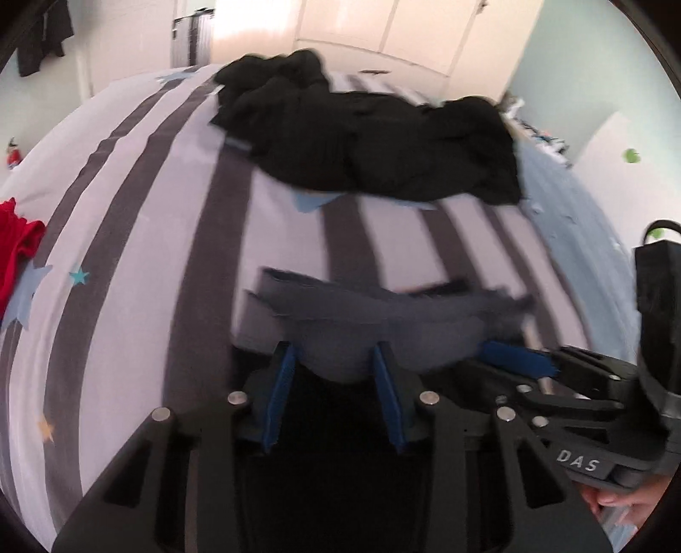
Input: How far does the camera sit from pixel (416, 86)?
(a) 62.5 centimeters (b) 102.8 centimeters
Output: (b) 102.8 centimeters
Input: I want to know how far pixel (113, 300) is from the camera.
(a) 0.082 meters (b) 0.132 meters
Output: (b) 0.132 meters
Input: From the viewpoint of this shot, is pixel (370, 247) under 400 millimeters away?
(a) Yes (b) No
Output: (a) Yes
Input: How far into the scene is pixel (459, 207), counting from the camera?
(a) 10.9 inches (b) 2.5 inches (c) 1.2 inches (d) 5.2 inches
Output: (a) 10.9 inches
